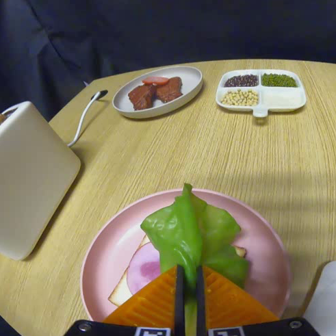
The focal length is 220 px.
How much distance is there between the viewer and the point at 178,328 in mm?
69

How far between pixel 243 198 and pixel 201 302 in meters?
0.17

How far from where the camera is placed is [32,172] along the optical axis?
27.2 centimetres

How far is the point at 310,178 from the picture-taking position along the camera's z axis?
0.22m

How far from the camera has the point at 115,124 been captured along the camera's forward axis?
45.4 cm

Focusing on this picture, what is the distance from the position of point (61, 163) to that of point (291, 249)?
1.086 feet

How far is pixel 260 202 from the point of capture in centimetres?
22.8

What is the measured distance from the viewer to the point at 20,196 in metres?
0.25

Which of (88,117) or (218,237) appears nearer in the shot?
(218,237)

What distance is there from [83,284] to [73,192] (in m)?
0.19

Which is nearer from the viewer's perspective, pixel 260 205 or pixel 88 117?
pixel 260 205

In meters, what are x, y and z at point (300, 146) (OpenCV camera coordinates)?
(0.176, -0.036, 0.263)

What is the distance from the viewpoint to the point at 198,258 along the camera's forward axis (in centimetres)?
13.2

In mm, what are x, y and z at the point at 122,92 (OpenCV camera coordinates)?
(-113, -207, 507)

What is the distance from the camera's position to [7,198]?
0.775 feet

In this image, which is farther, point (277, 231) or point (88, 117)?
point (88, 117)

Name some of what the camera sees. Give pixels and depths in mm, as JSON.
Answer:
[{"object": "leafy greens", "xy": [191, 236], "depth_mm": 142}, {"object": "pink plate", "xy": [268, 237], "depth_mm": 172}, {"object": "white toaster", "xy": [9, 178], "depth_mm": 239}]

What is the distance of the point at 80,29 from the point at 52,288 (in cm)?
104.3
